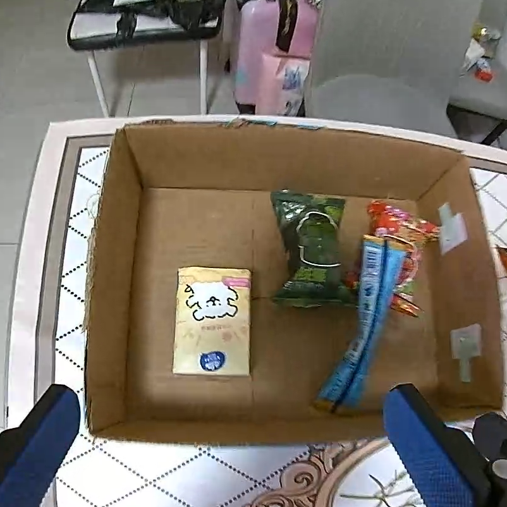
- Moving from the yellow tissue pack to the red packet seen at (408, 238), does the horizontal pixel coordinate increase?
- Yes
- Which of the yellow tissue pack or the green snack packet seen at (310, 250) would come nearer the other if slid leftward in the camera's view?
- The green snack packet
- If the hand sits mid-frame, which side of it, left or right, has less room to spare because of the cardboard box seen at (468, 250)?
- Right
